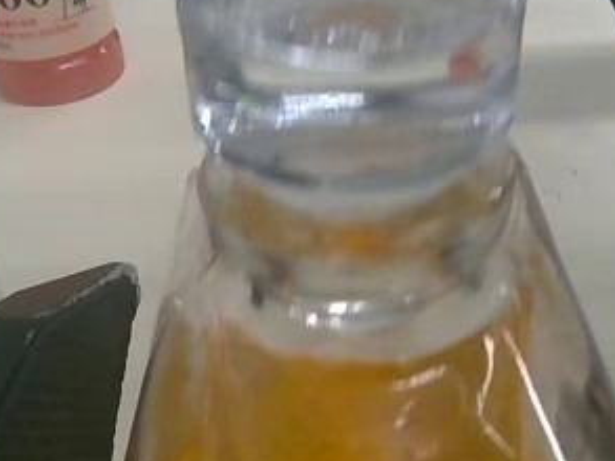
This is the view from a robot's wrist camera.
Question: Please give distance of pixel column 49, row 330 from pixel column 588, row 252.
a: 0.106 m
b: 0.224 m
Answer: b: 0.224 m

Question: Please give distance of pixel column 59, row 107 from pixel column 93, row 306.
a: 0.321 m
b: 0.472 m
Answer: a: 0.321 m

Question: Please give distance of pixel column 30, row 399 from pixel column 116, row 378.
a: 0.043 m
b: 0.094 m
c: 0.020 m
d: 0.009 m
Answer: c: 0.020 m

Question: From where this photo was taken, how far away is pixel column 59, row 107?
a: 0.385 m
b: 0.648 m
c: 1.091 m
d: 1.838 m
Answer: a: 0.385 m

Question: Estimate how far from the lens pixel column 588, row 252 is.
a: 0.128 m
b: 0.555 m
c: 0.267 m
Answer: c: 0.267 m

